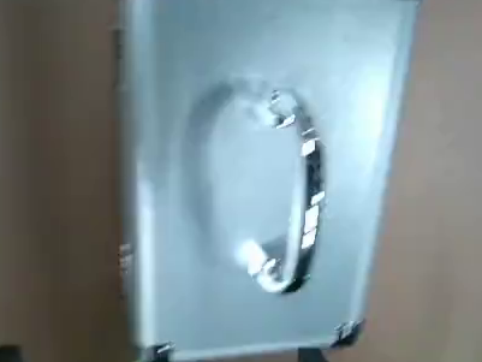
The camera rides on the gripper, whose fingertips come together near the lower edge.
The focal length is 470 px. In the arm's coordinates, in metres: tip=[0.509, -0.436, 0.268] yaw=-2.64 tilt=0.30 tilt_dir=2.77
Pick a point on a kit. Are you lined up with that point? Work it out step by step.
Kit: at (263, 148)
Going straight down, the gripper lands at: (134, 218)
Offset right in the picture ≈ 0.073 m
Offset up in the picture ≈ 0.040 m
Picture right, in the arm's axes = (cos(yaw), sin(yaw)) = (cos(-2.64), sin(-2.64)) = (-0.877, -0.481)
Picture up, in the arm's axes = (-sin(yaw), cos(yaw)) = (0.481, -0.877)
Move = offset right · picture right + offset up · picture up = 0.073 · (-0.877, -0.481) + 0.040 · (0.481, -0.877) = (-0.045, -0.070) m
Goal = tip + move = (0.509, -0.436) + (-0.045, -0.070) = (0.464, -0.506) m
Distance to move = √((-0.045)² + (-0.070)²) = 0.083 m
Lined up (within 0.02 m)? 0.083 ≥ 0.02, so no
